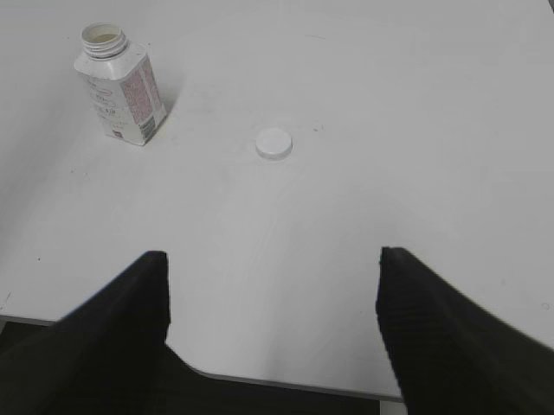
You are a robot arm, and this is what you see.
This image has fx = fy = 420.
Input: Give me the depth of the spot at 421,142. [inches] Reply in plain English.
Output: The spot at 421,142 has a depth from the camera of 18 in.
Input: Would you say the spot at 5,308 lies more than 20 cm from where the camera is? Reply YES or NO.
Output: YES.
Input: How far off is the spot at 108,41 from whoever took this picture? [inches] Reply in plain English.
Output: The estimated depth of the spot at 108,41 from the camera is 15 in.
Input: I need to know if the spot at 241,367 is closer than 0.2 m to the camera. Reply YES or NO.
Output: NO.
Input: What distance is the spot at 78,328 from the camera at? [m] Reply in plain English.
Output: Relative to the camera, the spot at 78,328 sits at a depth of 0.08 m.
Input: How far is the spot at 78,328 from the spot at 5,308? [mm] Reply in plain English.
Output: Going straight from the spot at 78,328 to the spot at 5,308 covers 343 mm.
